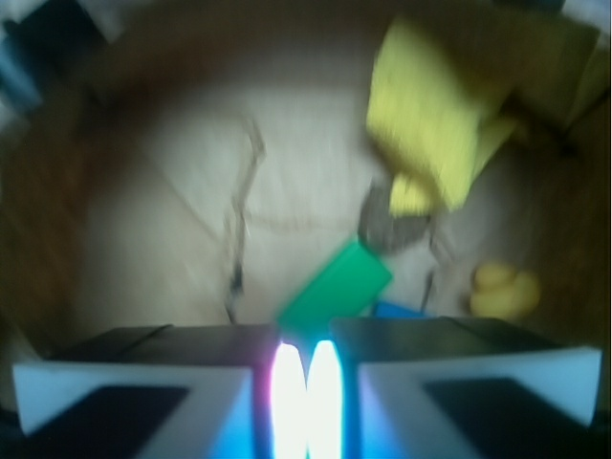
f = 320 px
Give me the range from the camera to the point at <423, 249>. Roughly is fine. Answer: roughly 17 centimetres
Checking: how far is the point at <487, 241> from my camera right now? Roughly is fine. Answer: roughly 17 centimetres
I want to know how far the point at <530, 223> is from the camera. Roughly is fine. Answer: roughly 17 centimetres
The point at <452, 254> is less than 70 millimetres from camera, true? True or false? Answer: false
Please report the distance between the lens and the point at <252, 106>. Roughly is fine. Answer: roughly 18 centimetres
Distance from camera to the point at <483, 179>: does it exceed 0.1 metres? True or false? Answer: true
